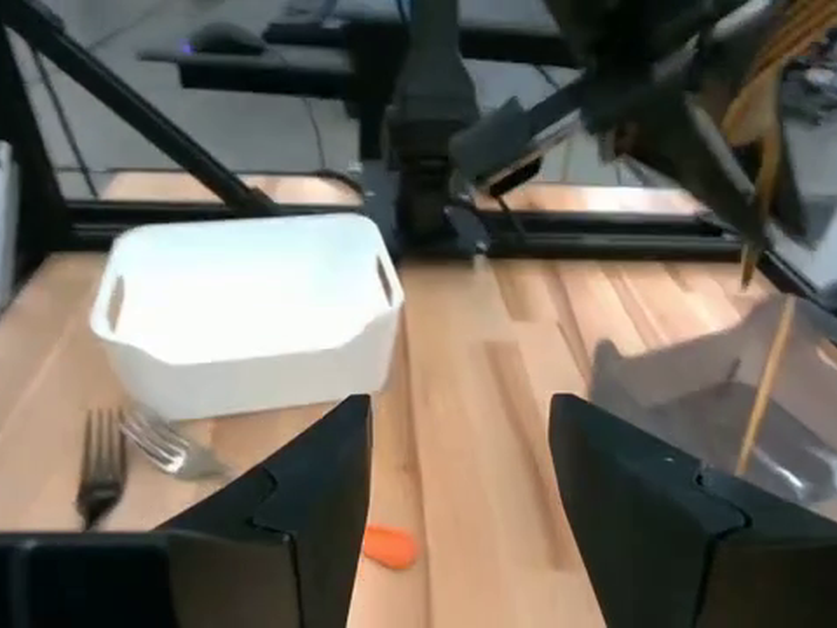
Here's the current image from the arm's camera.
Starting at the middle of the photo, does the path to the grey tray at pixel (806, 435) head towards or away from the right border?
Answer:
Towards
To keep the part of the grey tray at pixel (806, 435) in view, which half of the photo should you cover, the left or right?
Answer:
Left
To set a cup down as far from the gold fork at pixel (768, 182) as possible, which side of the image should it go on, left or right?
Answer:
Left
